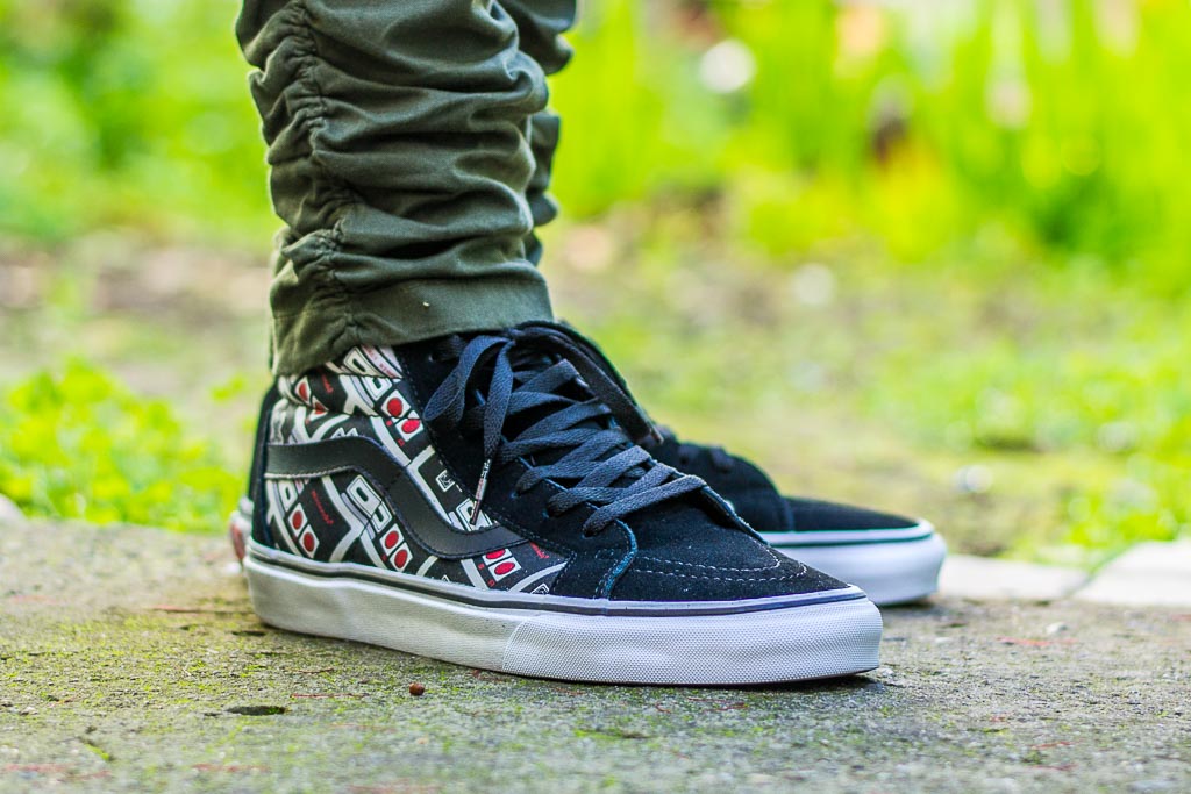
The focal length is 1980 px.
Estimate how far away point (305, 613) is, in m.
0.926
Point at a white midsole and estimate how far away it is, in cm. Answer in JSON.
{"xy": [578, 636], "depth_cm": 83.7}
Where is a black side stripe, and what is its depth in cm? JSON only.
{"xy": [391, 488], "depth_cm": 90.3}
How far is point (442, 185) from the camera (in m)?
0.894
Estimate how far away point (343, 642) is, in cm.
91.9
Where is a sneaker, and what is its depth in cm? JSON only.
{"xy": [522, 524], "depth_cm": 87.1}
